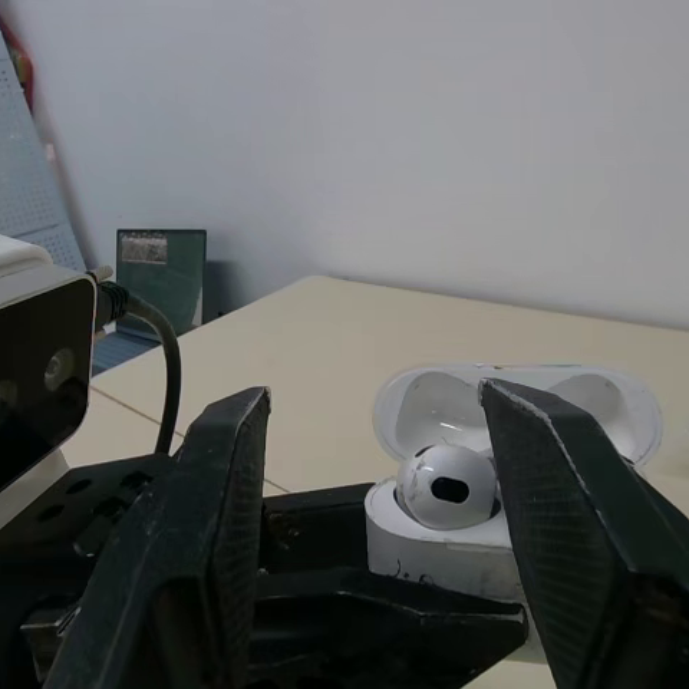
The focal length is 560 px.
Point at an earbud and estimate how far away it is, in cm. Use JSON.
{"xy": [445, 487], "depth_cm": 10.2}
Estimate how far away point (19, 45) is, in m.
1.080
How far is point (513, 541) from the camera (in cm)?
8.4
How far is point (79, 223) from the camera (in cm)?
123.0
